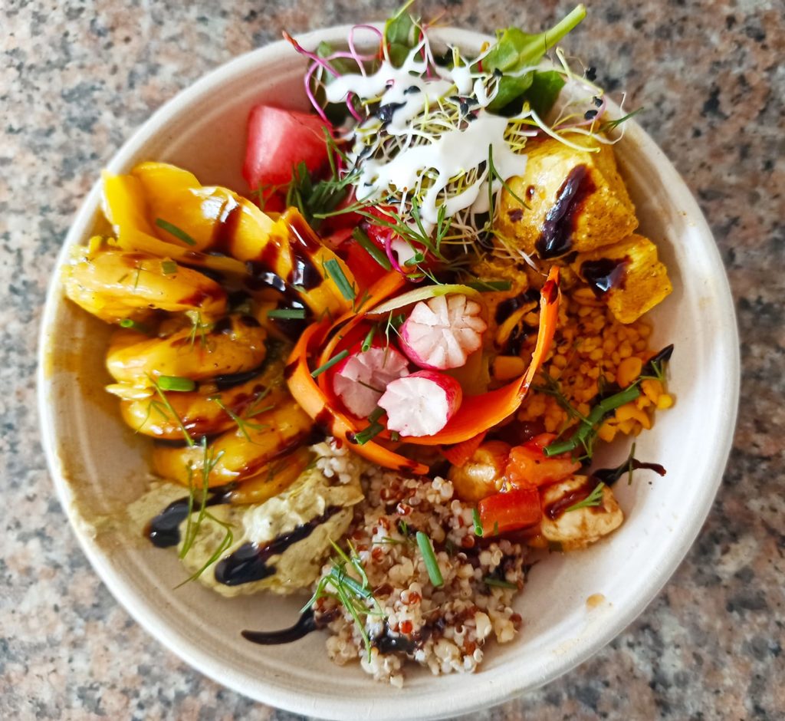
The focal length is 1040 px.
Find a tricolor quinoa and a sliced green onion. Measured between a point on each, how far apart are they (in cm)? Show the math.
Tricolor quinoa: at (409, 583), depth ~ 27.1 cm
Sliced green onion: at (592, 421), depth ~ 28.1 cm
Gap in the image plane ~ 6.5 cm
Depth gap = 28.1 - 27.1 = 1.0 cm
Distance = sqrt(gap in the image plane**2 + depth gap**2) = sqrt(6.5**2 + 1.0**2) = 6.6 cm
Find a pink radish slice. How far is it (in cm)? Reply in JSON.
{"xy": [443, 332], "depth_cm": 27.6}
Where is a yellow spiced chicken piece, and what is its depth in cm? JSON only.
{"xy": [566, 201], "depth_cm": 26.3}
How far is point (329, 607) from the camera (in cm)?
27.7
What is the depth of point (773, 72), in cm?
31.1
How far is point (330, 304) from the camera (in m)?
0.28
